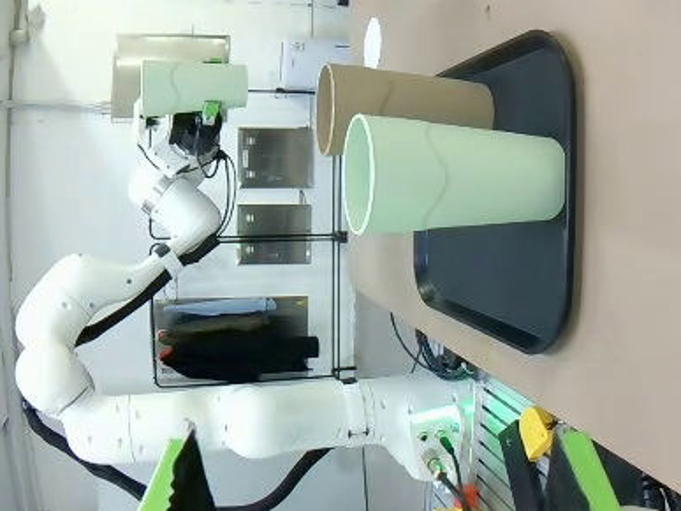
Is the mint cup near (417, 175) nearer to the camera than the tan cup near (351, 90), or the other way round?
the mint cup
how wide would u say the mint cup near (417, 175) is
7.2 cm
From the tan cup near (351, 90), how far is the mint cup near (417, 175)?
15.4 cm
What is the longest measurement of the mint cup near (417, 175)?
17.1 cm
